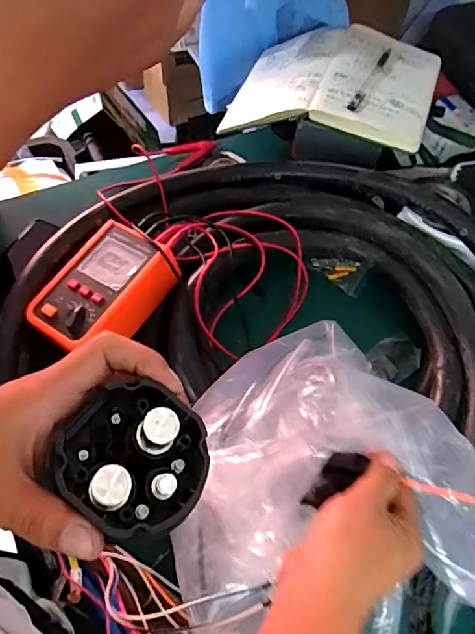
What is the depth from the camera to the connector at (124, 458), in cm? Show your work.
Edges: (72, 411), (192, 511)
Real size across the line of sight: about 7.6 cm
Size in the image = sqrt((192 - 72)^2 + (511 - 411)^2) = 156 px
Focal length: about 490 px
Depth = focal length * real size / size in the image = 490 * 7.6 / 156 = 23.9 cm
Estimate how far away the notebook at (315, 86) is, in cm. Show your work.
Edges: (247, 76), (433, 96)
Real size across the line of sight: about 26.3 cm
Size in the image = sqrt((433 - 247)^2 + (96 - 76)^2) = 187 px
Depth = focal length * real size / size in the image = 490 * 26.3 / 187 = 68.9 cm
